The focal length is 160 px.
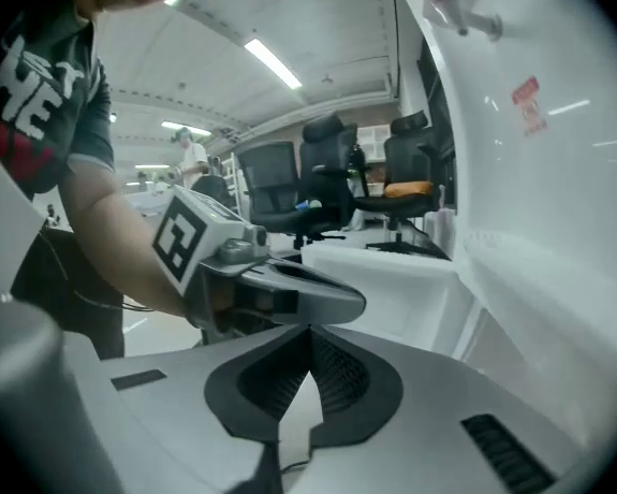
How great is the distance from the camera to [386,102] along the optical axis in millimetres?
2395

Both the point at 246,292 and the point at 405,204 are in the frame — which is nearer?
the point at 246,292

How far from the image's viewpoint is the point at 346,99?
2458mm

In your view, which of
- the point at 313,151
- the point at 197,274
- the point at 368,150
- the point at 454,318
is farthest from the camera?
the point at 368,150

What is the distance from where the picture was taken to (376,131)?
257.9 cm

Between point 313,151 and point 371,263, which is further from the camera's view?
point 313,151

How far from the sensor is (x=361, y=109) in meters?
2.652

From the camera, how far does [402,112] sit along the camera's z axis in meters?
2.222

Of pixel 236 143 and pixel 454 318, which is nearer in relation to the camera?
pixel 454 318

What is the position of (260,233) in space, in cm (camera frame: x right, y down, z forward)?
(-5.0, -1.4, 16.4)

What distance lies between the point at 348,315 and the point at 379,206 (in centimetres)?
94.2

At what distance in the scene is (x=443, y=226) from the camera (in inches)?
41.75

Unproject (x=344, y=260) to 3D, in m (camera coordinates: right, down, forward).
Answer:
(0.066, 0.025, 0.288)

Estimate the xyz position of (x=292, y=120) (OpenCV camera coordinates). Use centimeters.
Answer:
(-39.8, -291.7, 316.7)

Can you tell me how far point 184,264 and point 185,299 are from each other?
28 mm

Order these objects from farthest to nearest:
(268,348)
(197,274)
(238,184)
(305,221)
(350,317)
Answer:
(238,184) > (305,221) > (350,317) > (197,274) > (268,348)

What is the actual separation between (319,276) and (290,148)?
48.15 inches

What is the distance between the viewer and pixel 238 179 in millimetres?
3769

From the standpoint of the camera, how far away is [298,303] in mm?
119

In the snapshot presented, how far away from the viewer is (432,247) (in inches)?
49.79

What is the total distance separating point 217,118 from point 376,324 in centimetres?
468.0

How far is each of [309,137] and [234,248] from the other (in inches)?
51.29

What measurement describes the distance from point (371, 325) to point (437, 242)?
1370mm
